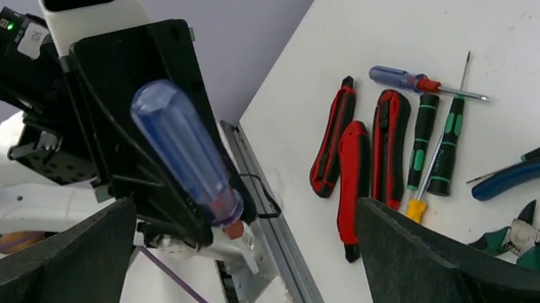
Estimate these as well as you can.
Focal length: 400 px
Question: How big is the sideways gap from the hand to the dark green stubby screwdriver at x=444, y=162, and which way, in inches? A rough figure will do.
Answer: 7in right

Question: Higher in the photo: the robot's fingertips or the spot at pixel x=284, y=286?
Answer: The robot's fingertips

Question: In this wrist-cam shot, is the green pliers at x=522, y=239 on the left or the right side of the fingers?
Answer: Right

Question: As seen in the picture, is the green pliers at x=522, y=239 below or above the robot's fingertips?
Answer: Below

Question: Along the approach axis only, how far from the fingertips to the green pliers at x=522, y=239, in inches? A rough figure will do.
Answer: 2in

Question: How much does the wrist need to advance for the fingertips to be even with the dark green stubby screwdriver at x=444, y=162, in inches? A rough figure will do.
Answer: 6in

